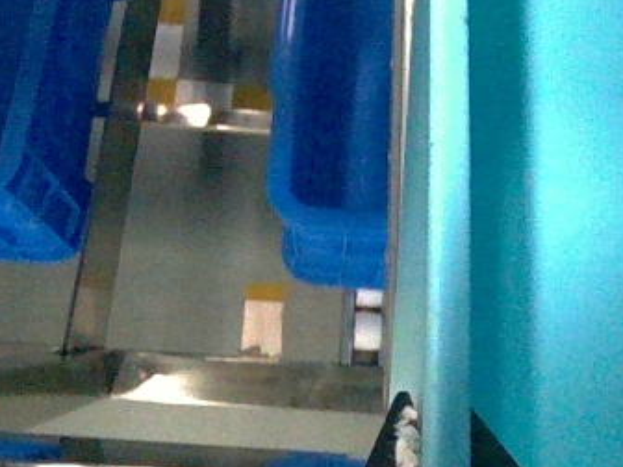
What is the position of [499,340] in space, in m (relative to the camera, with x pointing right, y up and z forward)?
(0.043, -0.025, 0.169)

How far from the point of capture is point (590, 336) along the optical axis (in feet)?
0.537

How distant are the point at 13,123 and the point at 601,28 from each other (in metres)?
0.405

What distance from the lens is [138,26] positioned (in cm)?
66.5

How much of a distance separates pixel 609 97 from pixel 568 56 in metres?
0.014

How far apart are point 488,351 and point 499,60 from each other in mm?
71

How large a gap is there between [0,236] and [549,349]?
473mm

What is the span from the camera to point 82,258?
25.07 inches

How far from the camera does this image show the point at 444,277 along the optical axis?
0.075 metres

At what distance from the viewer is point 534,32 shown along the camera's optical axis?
0.602 feet

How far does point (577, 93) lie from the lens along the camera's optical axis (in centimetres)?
18.0

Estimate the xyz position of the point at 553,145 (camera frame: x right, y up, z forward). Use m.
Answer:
(0.057, 0.021, 0.175)

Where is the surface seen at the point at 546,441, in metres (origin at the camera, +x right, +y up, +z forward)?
(0.052, -0.046, 0.161)

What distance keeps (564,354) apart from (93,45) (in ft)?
1.714

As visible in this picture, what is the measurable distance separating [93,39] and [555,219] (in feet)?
1.657

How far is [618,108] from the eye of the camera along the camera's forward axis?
0.180m

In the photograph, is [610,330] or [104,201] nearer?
[610,330]

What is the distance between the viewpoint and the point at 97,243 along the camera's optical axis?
64.6 centimetres

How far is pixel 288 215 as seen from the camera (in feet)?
1.650
